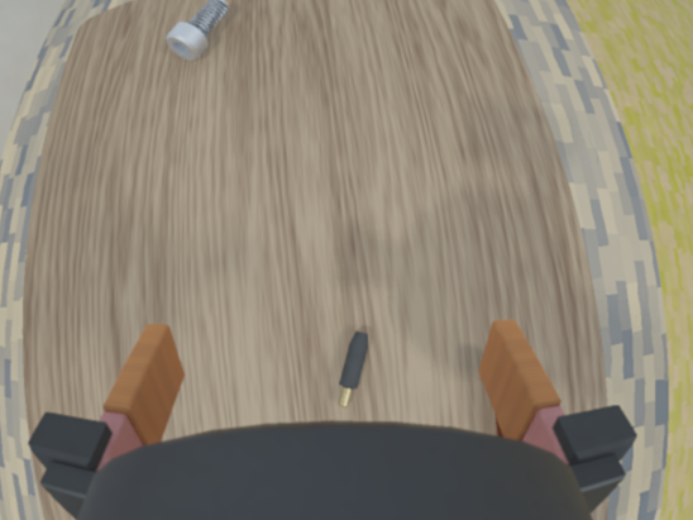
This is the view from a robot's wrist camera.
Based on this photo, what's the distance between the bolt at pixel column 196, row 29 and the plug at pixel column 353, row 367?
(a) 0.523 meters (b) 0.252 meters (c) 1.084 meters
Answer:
b
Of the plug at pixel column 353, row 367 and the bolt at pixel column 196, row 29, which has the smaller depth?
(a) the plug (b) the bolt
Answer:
a
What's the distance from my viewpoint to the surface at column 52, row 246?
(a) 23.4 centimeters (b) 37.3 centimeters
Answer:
a
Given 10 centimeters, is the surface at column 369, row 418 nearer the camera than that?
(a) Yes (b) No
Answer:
b
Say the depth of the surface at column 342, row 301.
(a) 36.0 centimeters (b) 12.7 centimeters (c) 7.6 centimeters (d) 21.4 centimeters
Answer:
d
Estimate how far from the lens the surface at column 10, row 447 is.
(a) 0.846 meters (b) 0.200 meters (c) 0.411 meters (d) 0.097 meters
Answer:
b
